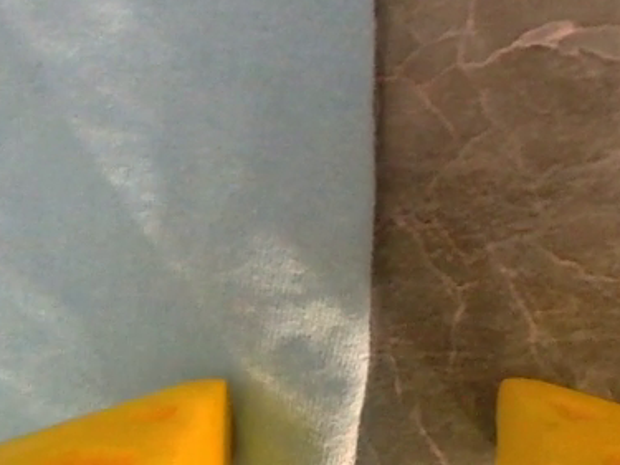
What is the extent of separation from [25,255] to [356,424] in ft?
0.19

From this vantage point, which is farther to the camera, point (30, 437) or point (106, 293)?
point (106, 293)

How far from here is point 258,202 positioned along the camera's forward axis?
0.09 m

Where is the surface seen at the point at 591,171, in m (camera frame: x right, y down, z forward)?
(0.036, -0.008, 0.080)

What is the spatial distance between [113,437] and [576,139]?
66 millimetres

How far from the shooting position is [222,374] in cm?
9.9

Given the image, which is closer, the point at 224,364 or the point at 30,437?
the point at 30,437

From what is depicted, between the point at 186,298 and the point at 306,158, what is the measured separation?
0.092 feet

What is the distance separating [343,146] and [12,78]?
5.1 cm

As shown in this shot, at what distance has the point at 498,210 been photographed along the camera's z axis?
8.4 cm

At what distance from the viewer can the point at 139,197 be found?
0.315 feet

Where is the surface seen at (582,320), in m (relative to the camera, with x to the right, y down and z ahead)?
(0.037, 0.012, 0.085)

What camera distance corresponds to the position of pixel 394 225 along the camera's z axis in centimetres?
8.9

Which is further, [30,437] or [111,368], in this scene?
[111,368]

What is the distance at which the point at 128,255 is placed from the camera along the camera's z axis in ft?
0.33

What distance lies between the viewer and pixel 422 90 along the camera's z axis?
8.3 cm

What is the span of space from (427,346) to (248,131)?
39mm

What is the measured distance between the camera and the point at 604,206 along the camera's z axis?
3.17 inches

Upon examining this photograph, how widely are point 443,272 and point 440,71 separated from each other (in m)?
0.03

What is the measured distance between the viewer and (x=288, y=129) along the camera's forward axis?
0.09 m

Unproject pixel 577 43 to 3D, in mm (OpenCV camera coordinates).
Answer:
(33, -23, 76)
